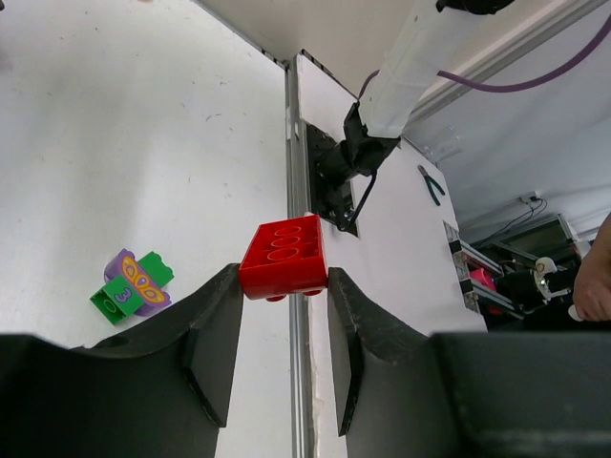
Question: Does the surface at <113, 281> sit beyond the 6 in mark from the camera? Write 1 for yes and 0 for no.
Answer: 1

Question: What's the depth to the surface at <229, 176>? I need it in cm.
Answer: 49.6 cm from the camera.

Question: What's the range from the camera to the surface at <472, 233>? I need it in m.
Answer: That's 2.740 m.

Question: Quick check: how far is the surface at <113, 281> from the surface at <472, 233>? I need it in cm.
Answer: Close to 282.1 cm.

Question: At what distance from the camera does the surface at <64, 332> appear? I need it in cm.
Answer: The surface at <64, 332> sits about 29.5 cm away.

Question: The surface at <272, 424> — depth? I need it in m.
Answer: That's 0.392 m.

